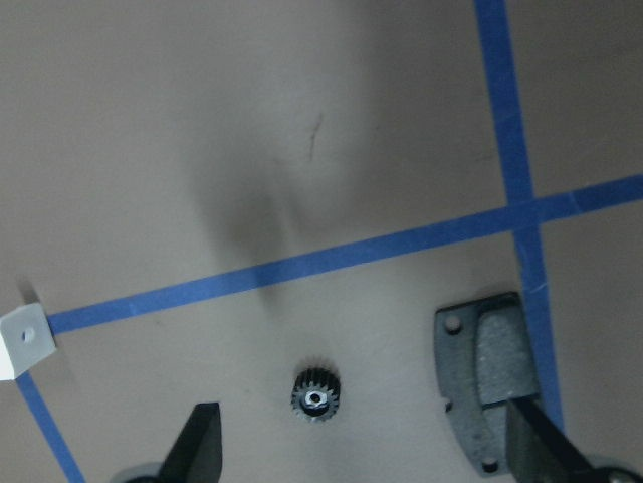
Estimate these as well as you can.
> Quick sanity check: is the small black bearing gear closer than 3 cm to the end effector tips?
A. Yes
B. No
B
